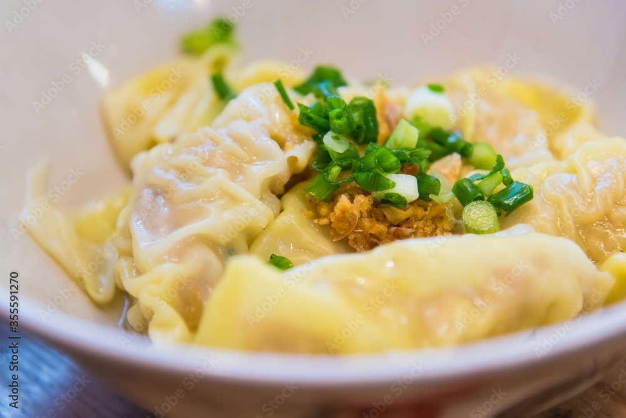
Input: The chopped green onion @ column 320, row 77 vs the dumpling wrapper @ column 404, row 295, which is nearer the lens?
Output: the dumpling wrapper
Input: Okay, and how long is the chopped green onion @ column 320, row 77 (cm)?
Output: roughly 1.2 cm
